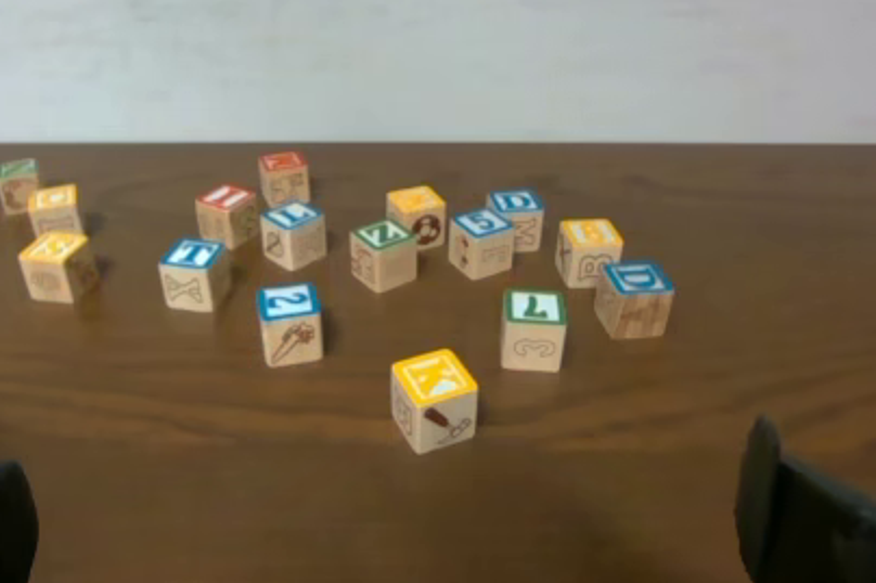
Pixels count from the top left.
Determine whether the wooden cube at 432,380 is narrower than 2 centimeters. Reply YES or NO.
NO.
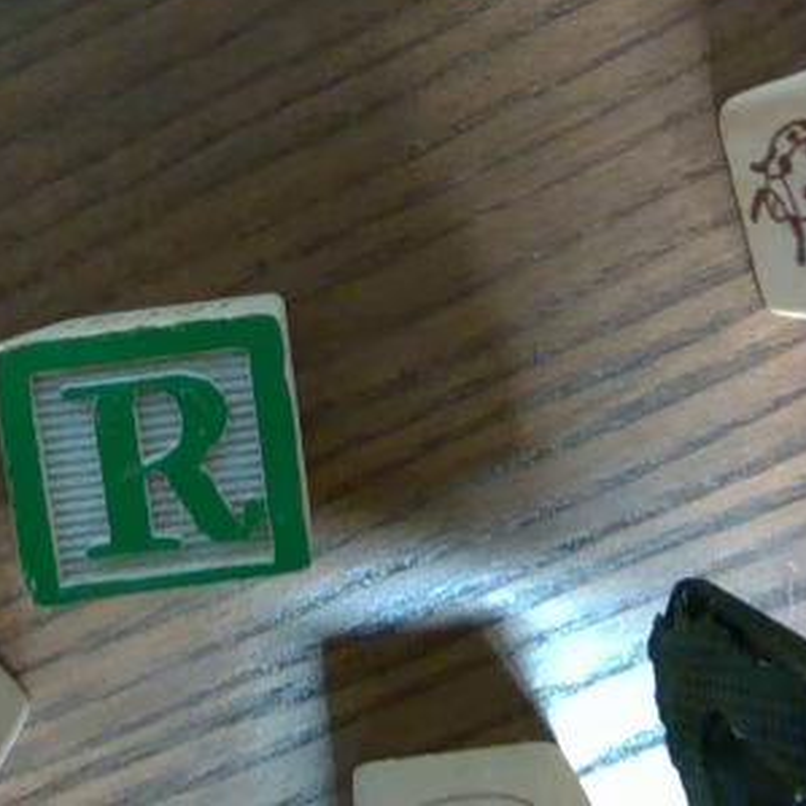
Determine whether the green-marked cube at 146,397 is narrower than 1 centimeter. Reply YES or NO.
NO.
